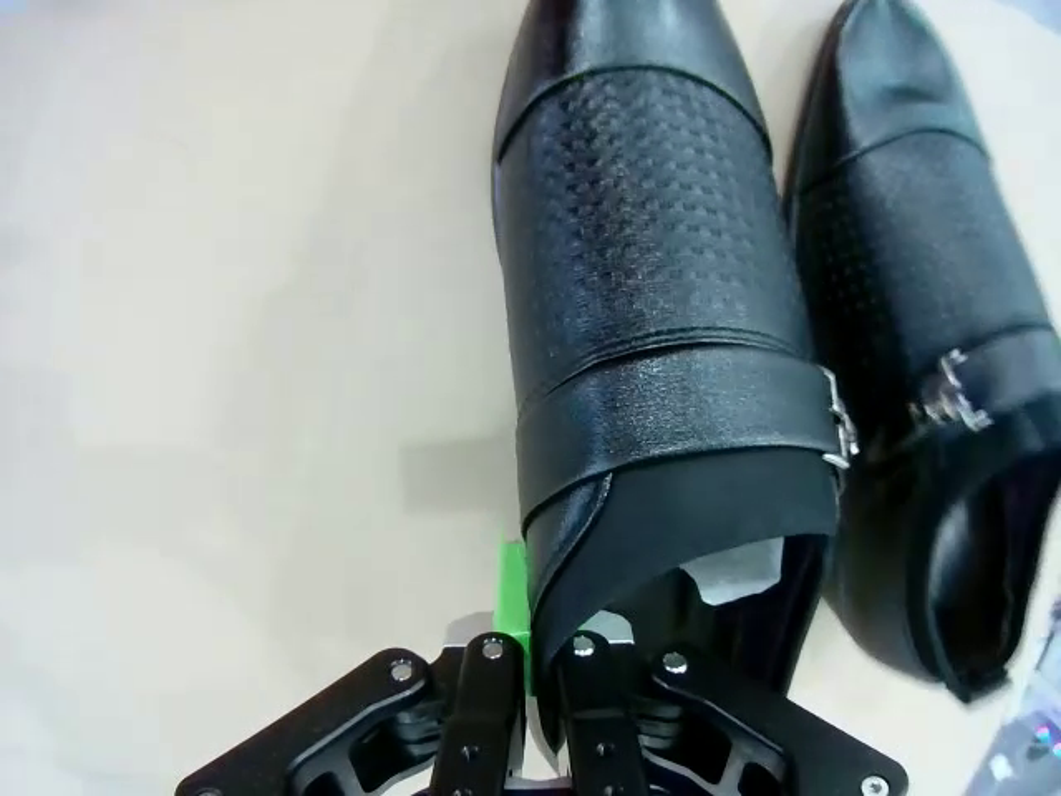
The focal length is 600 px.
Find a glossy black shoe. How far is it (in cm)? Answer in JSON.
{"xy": [675, 435], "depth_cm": 10.1}
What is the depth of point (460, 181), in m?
0.19
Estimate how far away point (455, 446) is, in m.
0.22
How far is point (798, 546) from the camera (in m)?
0.12
